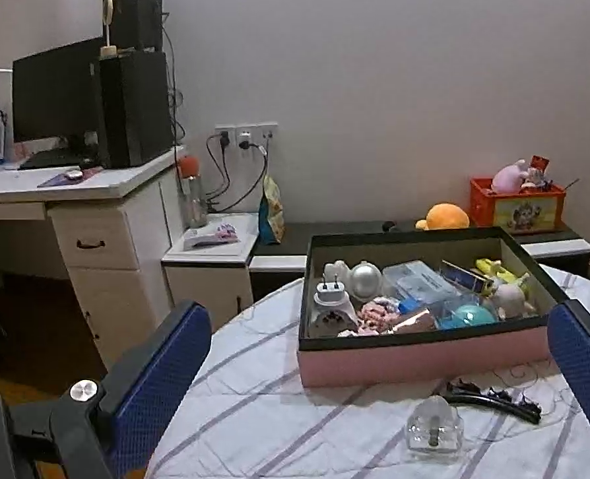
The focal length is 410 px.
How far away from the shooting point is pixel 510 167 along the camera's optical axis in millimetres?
1267

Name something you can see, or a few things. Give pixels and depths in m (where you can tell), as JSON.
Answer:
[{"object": "red toy crate", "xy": [518, 207], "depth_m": 1.235}, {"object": "white desk", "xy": [76, 187], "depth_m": 1.046}, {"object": "black toothed hair clip", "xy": [495, 395], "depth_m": 0.308}, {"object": "pink box", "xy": [426, 362], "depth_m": 0.348}, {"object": "clear glass bottle", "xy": [435, 431]}]

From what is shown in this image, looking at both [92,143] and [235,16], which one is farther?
[92,143]

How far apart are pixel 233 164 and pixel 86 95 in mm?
636

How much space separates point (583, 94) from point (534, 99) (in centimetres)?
23.6

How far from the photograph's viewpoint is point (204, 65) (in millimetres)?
1372

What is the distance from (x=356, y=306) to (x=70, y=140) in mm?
1454

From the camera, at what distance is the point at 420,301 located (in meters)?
0.423

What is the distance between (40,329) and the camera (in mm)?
1595

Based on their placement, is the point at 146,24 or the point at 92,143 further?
the point at 92,143

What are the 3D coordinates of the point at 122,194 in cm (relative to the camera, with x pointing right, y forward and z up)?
(-47.9, 104.5, 10.8)

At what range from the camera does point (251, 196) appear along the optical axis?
153.5cm

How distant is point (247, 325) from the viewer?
465 millimetres

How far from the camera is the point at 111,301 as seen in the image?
1182mm

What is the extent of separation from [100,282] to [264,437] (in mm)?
1022

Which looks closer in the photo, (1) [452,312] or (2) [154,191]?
(1) [452,312]

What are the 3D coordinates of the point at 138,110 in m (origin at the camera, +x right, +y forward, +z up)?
(-0.517, 1.196, 0.390)

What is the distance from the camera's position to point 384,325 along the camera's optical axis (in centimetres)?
40.8
